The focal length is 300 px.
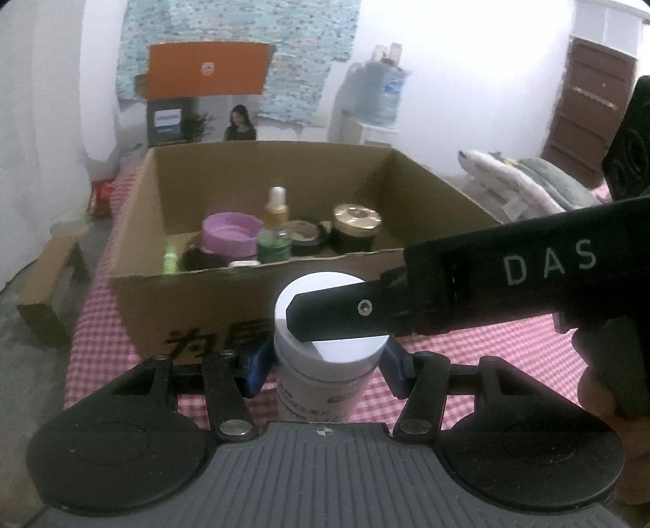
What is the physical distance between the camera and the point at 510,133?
6.813 ft

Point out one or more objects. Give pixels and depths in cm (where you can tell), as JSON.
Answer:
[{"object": "red checked cloth", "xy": [102, 333], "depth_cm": 20.2}, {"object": "white-lidded white bottle", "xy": [325, 362], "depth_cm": 10.0}, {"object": "open cardboard box", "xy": [195, 309], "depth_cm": 14.5}, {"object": "small cardboard box", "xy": [49, 293]}]

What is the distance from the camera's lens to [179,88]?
0.811m

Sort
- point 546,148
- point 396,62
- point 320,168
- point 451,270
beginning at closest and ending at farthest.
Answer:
point 451,270, point 320,168, point 396,62, point 546,148

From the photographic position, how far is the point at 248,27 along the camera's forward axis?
120.5cm

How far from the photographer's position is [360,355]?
0.338ft

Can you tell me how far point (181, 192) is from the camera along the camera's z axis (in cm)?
29.2

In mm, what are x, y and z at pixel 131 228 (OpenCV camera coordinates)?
(-119, -24, 158)

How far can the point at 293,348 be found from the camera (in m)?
0.103

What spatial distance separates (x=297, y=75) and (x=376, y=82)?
0.449m

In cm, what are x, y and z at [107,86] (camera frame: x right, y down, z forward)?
(-107.4, -89.4, 99.9)

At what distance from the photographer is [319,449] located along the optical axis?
55 millimetres

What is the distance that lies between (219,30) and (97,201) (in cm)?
106.1

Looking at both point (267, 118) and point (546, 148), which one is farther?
point (546, 148)

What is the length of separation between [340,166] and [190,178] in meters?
0.174

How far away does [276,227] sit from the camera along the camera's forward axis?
0.246 m

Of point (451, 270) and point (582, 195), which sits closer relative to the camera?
point (451, 270)

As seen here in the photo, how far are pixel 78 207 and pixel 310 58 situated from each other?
56.35 inches
